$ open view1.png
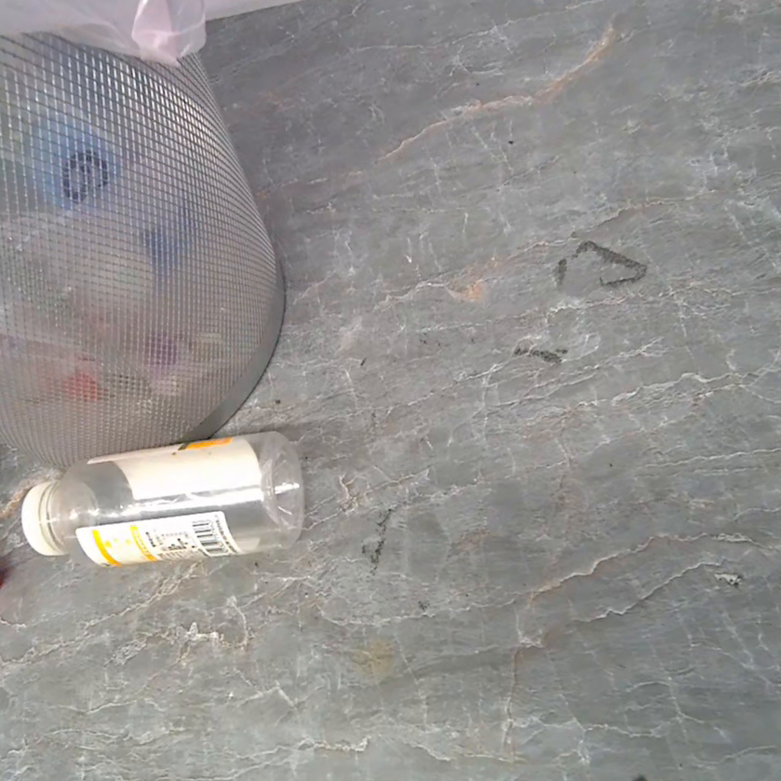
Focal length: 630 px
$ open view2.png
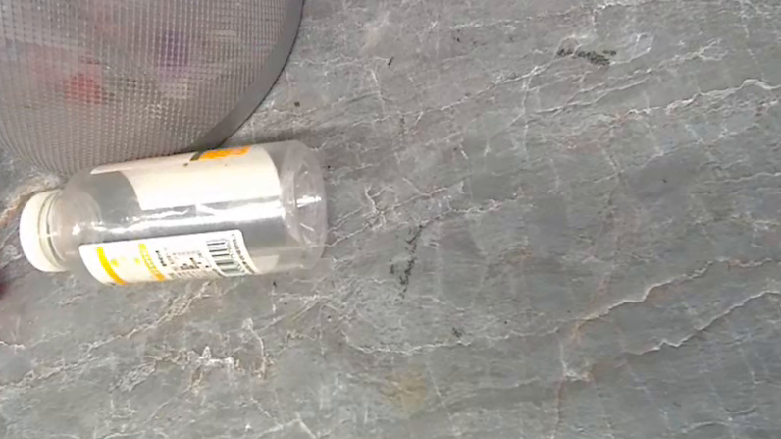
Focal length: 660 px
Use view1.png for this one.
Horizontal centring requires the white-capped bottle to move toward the right.
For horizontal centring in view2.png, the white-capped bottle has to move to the right.
